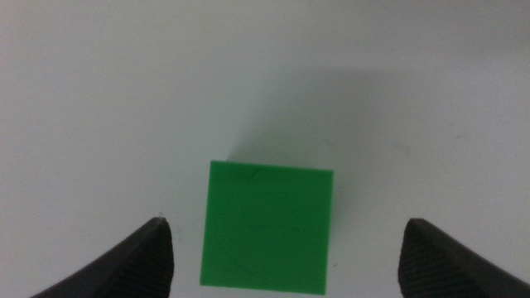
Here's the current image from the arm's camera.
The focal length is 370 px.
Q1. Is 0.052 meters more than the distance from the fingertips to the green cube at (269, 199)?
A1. Yes

